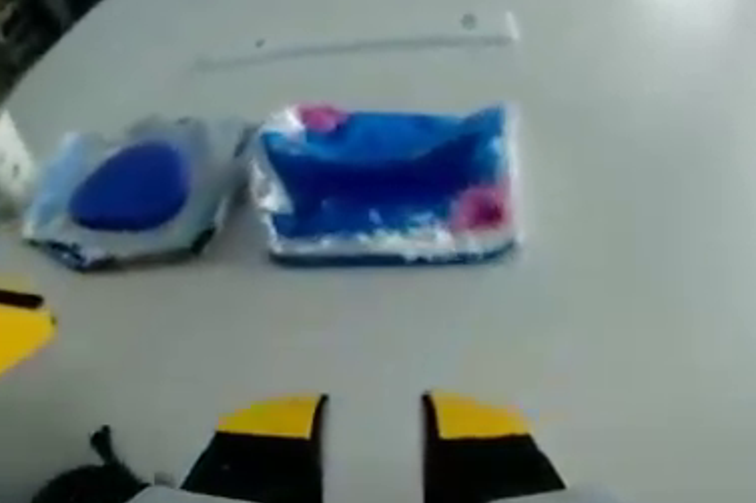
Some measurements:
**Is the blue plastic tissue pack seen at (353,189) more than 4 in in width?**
yes

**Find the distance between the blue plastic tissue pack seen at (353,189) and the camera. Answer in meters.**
0.227 m

